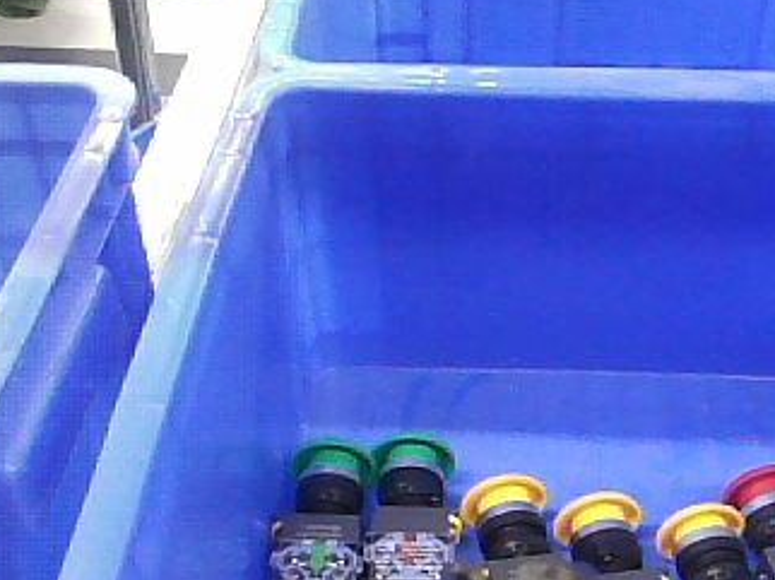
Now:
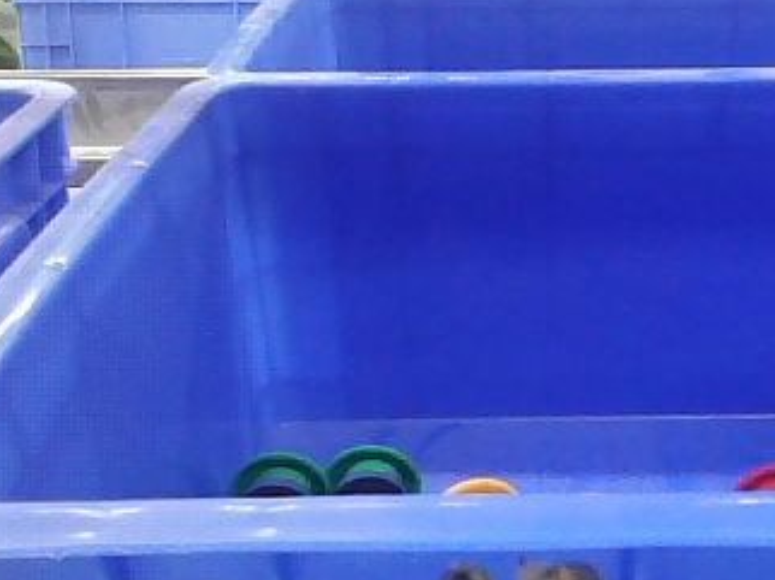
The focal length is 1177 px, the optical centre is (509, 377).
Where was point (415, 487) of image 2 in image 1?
[450, 470]
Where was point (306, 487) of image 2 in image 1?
[355, 470]
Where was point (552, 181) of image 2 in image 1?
[586, 180]
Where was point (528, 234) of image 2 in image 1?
[560, 223]
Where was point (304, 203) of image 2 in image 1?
[351, 190]
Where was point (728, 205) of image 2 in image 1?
[751, 206]
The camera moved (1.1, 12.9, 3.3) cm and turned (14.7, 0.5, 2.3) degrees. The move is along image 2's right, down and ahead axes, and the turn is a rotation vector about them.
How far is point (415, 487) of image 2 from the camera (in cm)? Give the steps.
Same point in image 1: (450, 470)
Lens distortion: small
Without the rotation = (450, 470) rotated by (-14.7, -0.5, -2.3) degrees = (446, 790)
Disparity in y = 790 - 487 = 303 px
Pixels from centre = 790 - 377 = 413 px
Depth = (focal length * move down - pixels from centre * move ahead) / disparity = (1177 * 12.9 - 413 * 3.3) / 303 = (15183.3 - 1362.9) / 303 = 13820.4 / 303 = 45.6 cm
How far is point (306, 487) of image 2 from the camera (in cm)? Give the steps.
Same point in image 1: (355, 470)
Lens distortion: small
Without the rotation = (355, 470) rotated by (-14.7, -0.5, -2.3) degrees = (346, 794)
Disparity in y = 794 - 487 = 307 px
Pixels from centre = 794 - 377 = 417 px
Depth = (focal length * move down - pixels from centre * move ahead) / disparity = (1177 * 12.9 - 417 * 3.3) / 307 = (15183.3 - 1376.1) / 307 = 13807.2 / 307 = 45.0 cm
